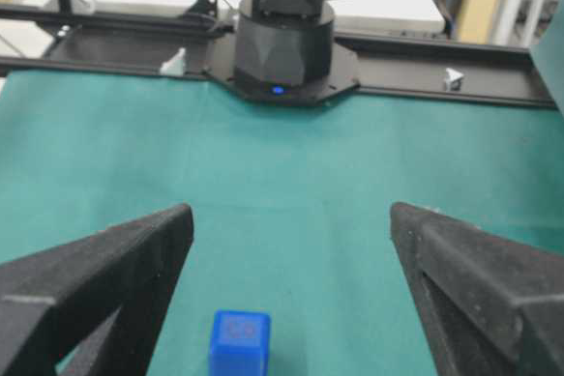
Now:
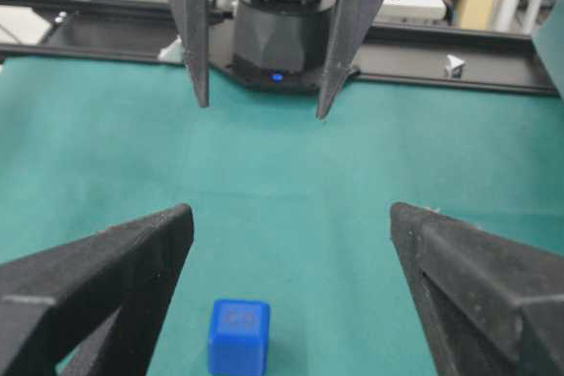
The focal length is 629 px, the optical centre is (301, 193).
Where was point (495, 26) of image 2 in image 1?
[494, 40]
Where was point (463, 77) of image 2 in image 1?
[462, 90]
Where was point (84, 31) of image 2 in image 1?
[87, 45]
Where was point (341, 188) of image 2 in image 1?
[342, 200]
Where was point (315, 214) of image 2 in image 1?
[316, 225]
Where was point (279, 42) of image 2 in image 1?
[279, 55]
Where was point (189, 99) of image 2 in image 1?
[189, 112]
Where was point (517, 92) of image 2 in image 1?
[515, 105]
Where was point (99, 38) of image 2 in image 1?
[101, 52]
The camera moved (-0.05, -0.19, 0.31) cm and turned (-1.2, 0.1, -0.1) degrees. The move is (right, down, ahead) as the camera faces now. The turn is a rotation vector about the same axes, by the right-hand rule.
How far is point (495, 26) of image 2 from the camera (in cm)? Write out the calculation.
Same point in image 1: (494, 40)
Lens distortion: small
With the camera's turn undone = (494, 40) rotated by (1.2, -0.1, 0.1) degrees = (494, 26)
Disparity in x = 494 - 495 = -1 px, too small to triangulate
Depth by eye ~ 211.1 cm
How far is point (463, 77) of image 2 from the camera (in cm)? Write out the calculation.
Same point in image 1: (462, 90)
Lens distortion: small
With the camera's turn undone = (462, 90) rotated by (1.2, -0.1, 0.1) degrees = (462, 77)
Disparity in x = 462 - 463 = -1 px, too small to triangulate
Depth by eye ~ 81.2 cm
